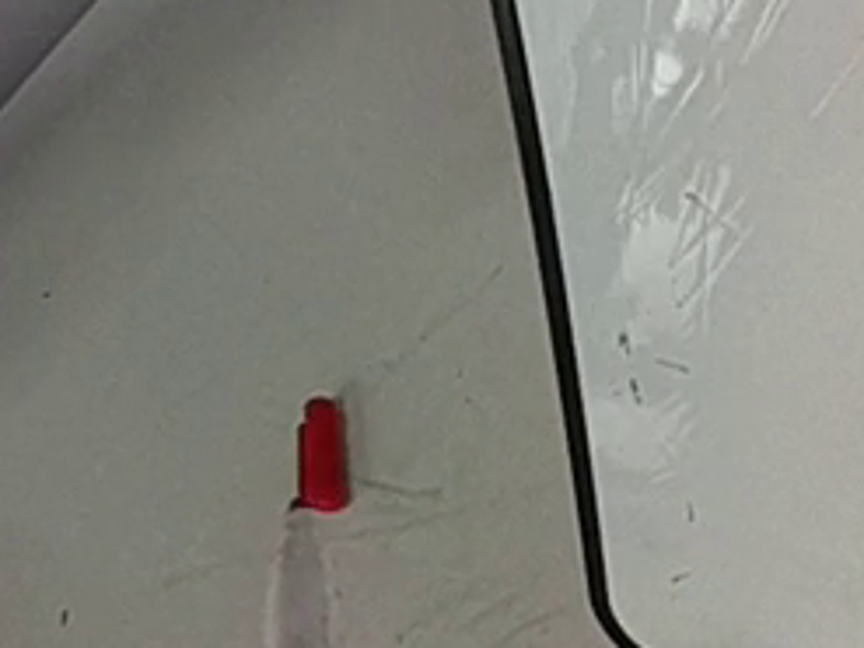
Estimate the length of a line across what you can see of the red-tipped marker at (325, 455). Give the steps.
Real size ≈ 4.0 cm
Edges: (325, 401), (325, 513)
Size in pixels = 513 - 401 = 112 px
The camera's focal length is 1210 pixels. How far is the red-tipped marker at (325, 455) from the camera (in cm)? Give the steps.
Depth = focal length * real size / size in pixels = 1210 * 4.0 / 112 = 43.2 cm
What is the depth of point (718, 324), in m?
0.23
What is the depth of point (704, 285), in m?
0.23
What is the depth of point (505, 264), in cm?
42.0
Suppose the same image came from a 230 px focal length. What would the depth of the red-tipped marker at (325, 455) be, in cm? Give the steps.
Depth = focal length * real size / size in pixels = 230 * 4.0 / 112 = 8.2 cm
